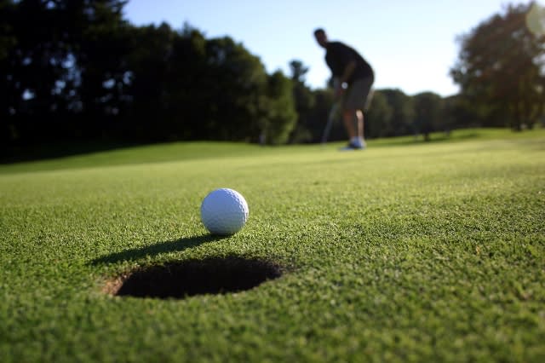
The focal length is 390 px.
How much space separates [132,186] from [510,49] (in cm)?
3894

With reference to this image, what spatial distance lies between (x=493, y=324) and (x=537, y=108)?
47799mm

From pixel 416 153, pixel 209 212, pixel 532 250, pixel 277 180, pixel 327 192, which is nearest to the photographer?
pixel 532 250

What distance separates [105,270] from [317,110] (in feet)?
217

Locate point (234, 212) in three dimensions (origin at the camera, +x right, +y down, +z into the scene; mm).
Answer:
(-217, 178, 2221)

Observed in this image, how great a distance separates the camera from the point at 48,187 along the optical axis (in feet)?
18.2

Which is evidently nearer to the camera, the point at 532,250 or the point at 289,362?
the point at 289,362

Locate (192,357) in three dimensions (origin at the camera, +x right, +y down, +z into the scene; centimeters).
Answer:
(-21, 47, 103)

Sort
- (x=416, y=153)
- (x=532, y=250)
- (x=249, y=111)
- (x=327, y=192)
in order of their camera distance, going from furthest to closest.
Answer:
(x=249, y=111) > (x=416, y=153) > (x=327, y=192) > (x=532, y=250)

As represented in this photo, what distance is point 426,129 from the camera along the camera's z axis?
28047 millimetres

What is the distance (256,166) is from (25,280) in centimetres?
635

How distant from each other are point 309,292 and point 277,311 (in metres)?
0.18

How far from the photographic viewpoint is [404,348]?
1031 mm

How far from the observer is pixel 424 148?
504 inches

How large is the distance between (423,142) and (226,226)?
77.8ft

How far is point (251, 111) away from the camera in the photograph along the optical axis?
41.9 m

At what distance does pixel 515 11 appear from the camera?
35.3 metres

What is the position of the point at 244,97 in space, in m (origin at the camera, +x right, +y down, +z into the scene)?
(-2.97, -8.99, 41.56)

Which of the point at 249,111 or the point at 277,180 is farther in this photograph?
the point at 249,111

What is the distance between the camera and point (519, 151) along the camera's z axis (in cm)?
810

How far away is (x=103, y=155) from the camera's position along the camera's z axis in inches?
712

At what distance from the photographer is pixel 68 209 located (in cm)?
340
